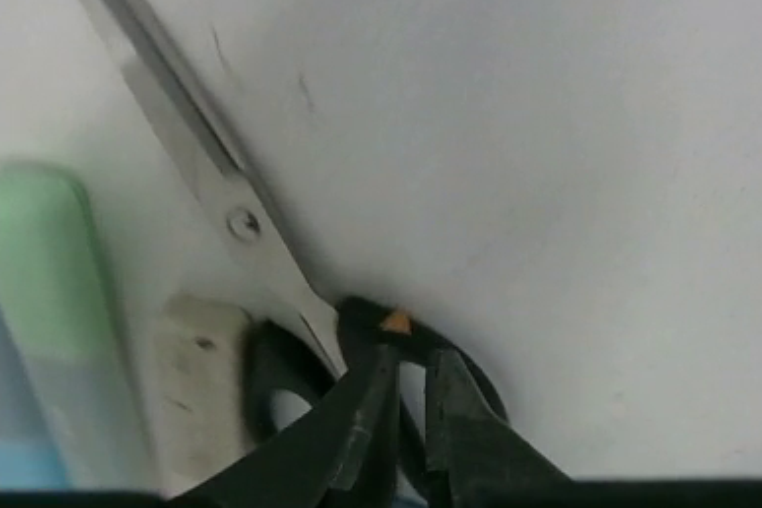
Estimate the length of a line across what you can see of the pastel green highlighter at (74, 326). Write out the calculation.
Actual span ≈ 2.3 cm
Endpoints: (18, 346), (113, 314)
Span in the image = √((113 − 18)² + (346 − 314)²) = 100 px
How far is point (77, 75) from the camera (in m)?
0.151
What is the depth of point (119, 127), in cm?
15.6
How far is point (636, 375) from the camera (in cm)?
16.6
